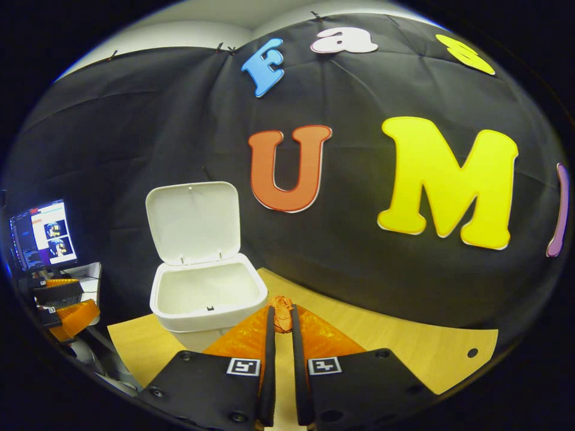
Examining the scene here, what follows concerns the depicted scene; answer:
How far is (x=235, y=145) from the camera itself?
0.72m

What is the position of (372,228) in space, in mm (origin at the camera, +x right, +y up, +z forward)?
(211, -35, 440)

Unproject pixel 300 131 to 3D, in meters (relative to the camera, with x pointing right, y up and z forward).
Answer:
(0.039, 0.282, 0.522)

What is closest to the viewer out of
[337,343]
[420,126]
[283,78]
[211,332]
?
[337,343]

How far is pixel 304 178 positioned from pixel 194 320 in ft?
1.59

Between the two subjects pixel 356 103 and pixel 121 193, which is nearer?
pixel 356 103

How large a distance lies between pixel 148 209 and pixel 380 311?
701 millimetres

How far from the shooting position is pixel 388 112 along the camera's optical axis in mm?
357

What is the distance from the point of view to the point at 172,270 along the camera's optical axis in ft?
1.19

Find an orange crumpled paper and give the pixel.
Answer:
(281, 304)

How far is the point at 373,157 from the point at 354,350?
44.7 centimetres

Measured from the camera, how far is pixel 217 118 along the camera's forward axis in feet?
2.58

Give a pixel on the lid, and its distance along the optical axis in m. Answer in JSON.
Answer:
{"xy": [193, 221], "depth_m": 0.377}

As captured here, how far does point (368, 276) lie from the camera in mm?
470

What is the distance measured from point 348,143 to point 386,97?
185 millimetres

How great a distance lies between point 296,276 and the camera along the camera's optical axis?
2.150ft

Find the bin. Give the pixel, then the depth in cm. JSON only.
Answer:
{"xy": [208, 296], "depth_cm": 44.5}

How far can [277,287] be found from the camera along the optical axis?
2.243 feet

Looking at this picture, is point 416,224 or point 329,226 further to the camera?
point 329,226

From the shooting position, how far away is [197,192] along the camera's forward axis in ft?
1.18
